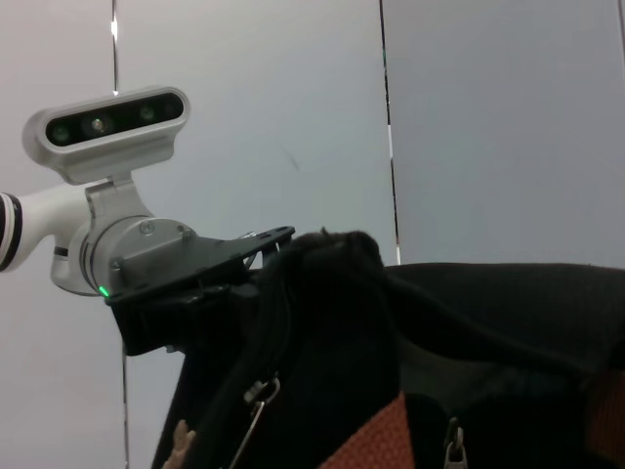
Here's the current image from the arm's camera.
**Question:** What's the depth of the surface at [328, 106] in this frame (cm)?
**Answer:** Its depth is about 89.2 centimeters.

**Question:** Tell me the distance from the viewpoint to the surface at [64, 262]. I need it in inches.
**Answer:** 17.2 inches.

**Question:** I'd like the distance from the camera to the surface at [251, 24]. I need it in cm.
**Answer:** Close to 83.9 centimeters.

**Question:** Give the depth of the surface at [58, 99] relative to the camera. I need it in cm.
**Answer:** Somewhere near 70.1 centimeters.

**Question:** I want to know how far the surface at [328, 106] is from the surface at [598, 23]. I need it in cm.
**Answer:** 37.8 centimeters or so.

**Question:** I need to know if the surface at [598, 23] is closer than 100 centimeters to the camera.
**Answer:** yes

